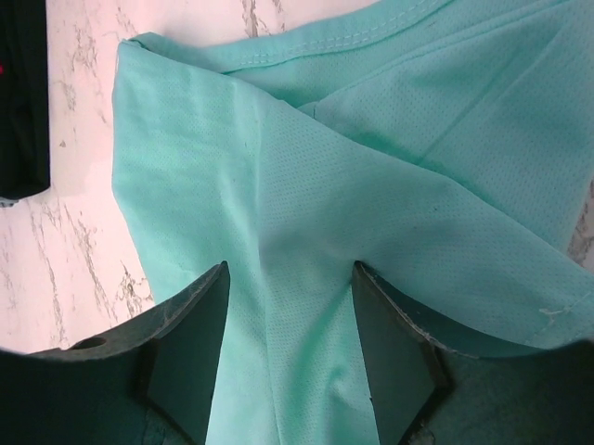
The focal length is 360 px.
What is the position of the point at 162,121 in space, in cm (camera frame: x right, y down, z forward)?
(-6.8, -5.2, 18.6)

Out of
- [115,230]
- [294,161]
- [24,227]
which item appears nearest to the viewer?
[294,161]

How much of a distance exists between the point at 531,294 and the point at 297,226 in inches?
3.17

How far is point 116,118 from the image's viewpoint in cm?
20.1

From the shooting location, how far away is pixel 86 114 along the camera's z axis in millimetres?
275

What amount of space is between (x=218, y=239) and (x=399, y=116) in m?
0.10

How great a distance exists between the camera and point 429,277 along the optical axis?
126mm

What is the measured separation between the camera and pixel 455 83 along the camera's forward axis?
0.12m

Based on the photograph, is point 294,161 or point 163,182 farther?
point 163,182

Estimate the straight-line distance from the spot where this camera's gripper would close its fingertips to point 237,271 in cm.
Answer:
3.7

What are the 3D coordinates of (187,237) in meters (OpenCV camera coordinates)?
(-0.056, 0.007, 0.187)

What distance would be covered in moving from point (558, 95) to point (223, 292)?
0.413 feet

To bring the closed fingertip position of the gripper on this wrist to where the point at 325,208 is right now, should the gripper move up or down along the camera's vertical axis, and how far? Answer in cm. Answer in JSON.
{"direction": "up", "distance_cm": 2.6}

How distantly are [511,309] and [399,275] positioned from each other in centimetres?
3.6

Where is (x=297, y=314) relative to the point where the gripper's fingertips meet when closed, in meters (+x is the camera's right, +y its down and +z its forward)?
(0.003, 0.017, 0.000)

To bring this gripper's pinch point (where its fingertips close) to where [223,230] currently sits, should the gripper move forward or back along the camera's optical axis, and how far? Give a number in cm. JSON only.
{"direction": "forward", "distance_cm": 3.0}

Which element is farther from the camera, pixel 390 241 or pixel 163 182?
pixel 163 182

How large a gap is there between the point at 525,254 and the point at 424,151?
0.05 metres

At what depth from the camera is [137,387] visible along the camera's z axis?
0.06 meters

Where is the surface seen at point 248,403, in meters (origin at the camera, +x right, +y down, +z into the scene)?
(-0.024, 0.092, 0.183)

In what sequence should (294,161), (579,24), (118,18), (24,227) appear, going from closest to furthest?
(579,24), (294,161), (118,18), (24,227)

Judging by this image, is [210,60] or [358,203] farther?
[210,60]

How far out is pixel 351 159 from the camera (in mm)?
129

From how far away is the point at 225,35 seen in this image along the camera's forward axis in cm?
18.0

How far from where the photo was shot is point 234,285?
0.577 feet

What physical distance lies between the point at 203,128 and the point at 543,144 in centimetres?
13.8

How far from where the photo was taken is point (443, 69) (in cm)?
11.9
